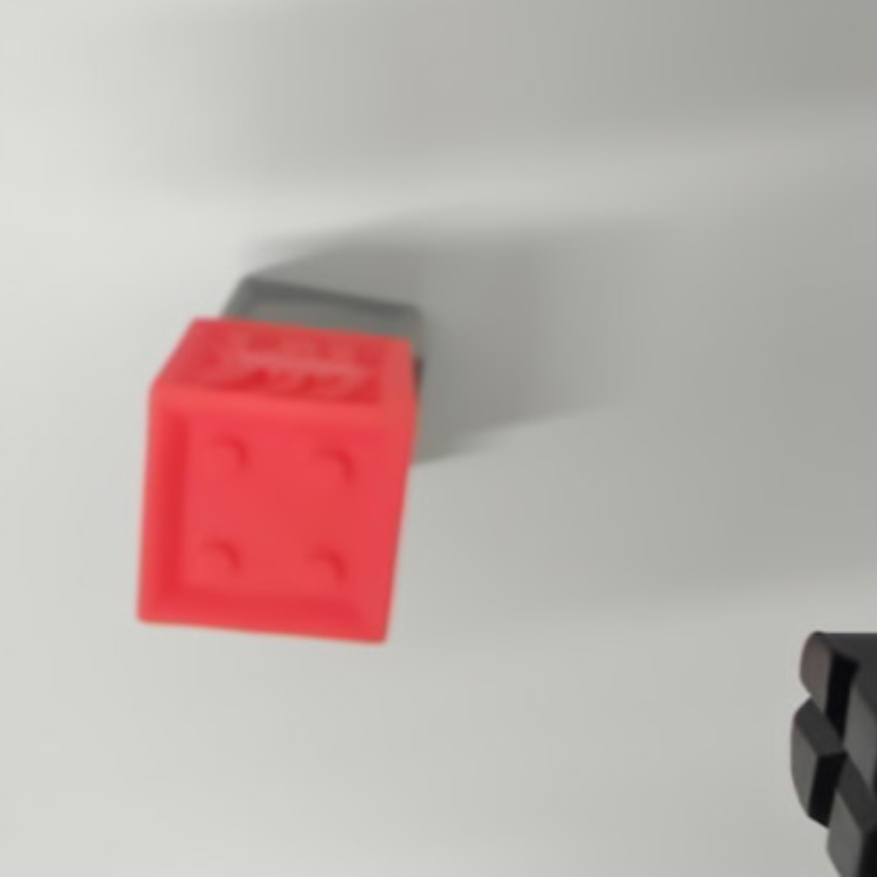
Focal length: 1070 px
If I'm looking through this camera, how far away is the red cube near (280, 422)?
Approximately 22.0 cm
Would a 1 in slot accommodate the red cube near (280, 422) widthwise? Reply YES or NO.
NO
